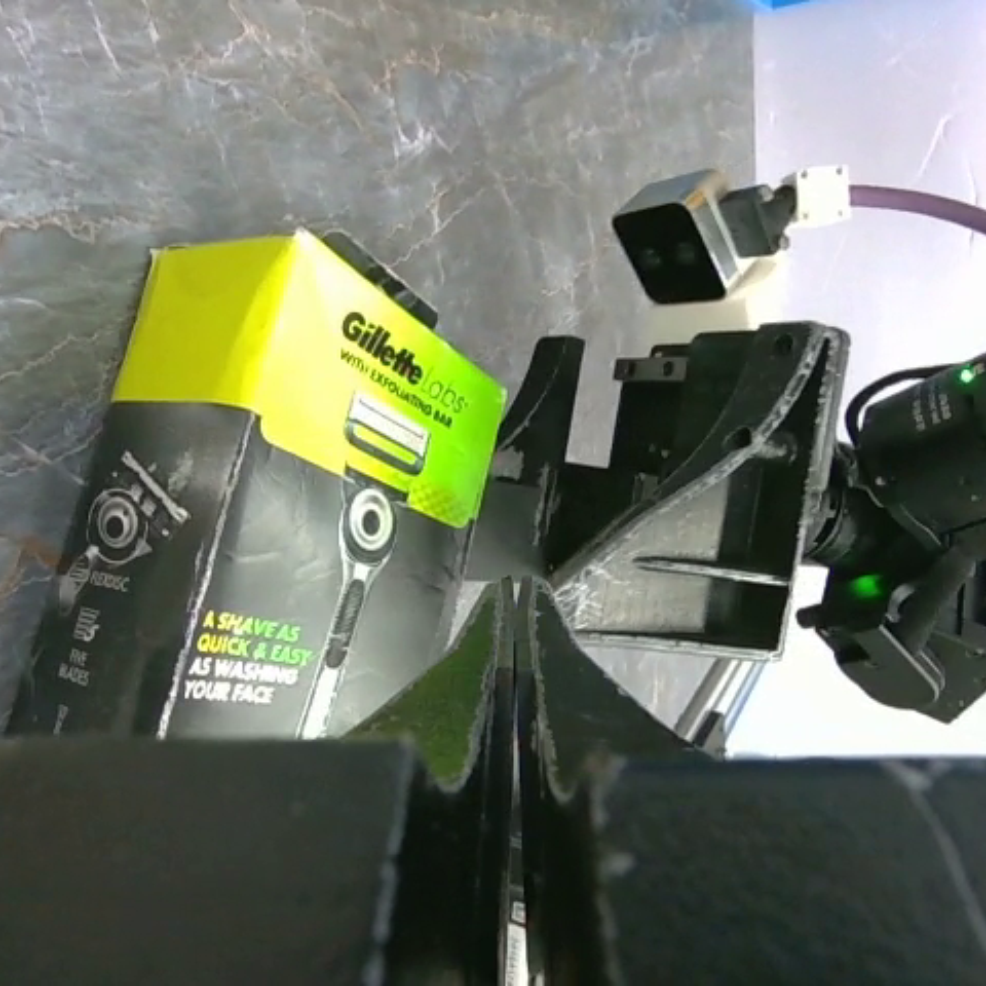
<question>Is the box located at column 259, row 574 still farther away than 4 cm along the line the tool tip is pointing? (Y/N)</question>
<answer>N.</answer>
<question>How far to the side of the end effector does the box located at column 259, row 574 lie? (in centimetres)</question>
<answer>5.7 left</answer>
